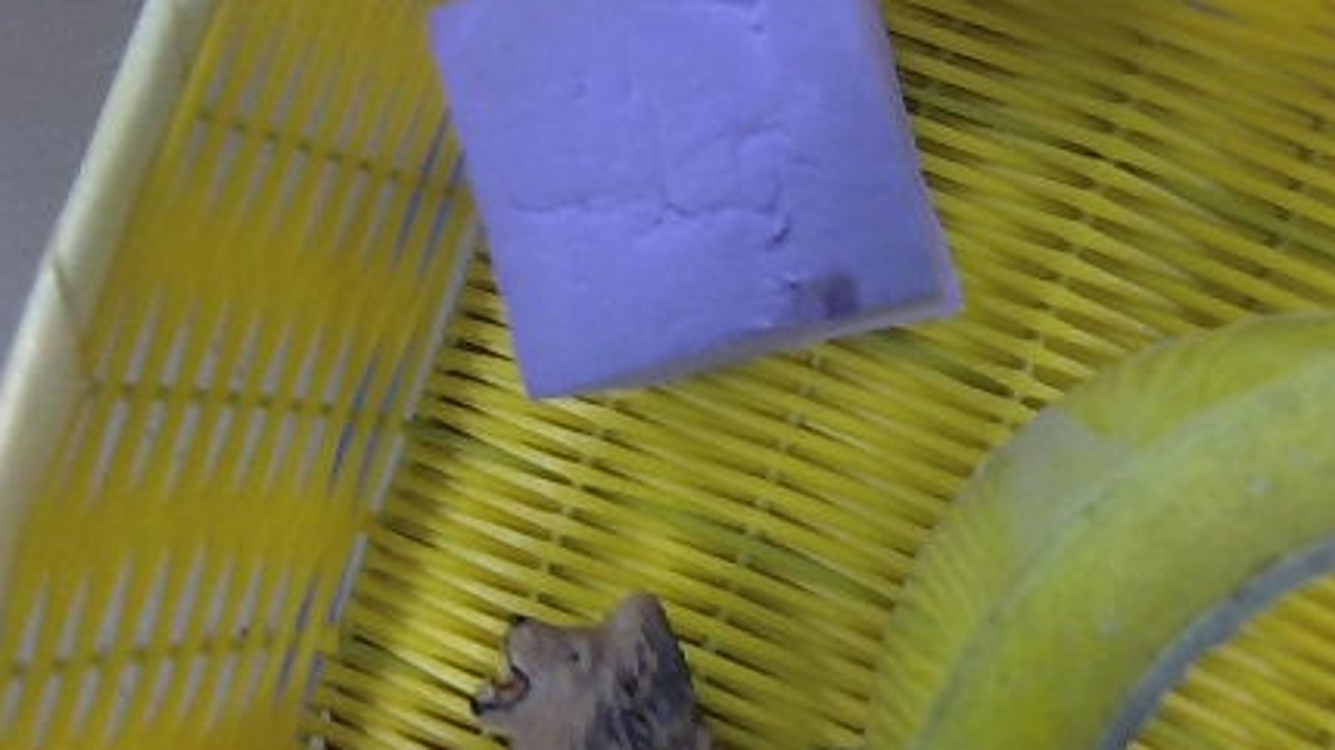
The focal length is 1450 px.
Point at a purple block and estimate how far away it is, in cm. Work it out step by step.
Pixel: (676, 104)
Endpoints: (480, 209), (897, 95)
Span in pixels = √((897 - 480)² + (209 - 95)²) = 432 px
Actual span ≈ 6.0 cm
Distance = focal length · actual span / span in pixels = 1450 · 6.0 / 432 = 20.1 cm
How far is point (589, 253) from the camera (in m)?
0.198
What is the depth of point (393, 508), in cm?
26.2
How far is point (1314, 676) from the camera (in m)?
0.234
